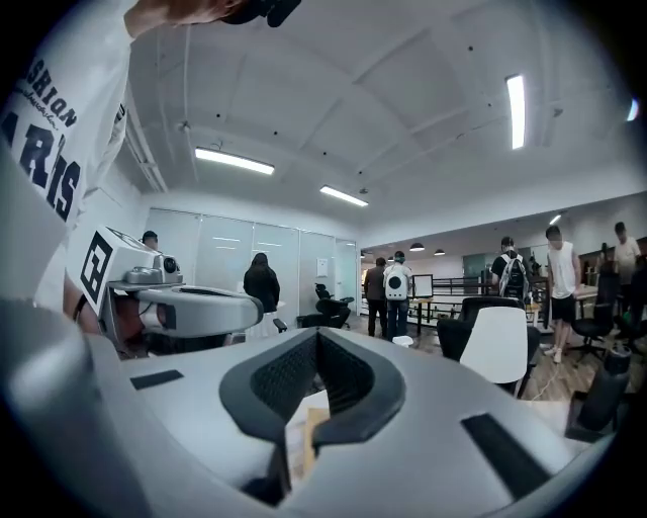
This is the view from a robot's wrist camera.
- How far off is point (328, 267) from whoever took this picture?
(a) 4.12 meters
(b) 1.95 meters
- a
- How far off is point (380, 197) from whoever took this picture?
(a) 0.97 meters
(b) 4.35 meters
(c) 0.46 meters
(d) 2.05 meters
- b
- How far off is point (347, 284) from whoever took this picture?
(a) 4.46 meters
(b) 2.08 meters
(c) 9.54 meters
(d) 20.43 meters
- a
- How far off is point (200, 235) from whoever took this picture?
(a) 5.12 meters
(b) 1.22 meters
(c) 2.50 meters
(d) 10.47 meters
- c
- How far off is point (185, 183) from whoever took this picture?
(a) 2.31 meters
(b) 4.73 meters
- a
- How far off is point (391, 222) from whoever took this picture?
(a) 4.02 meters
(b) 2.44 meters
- a
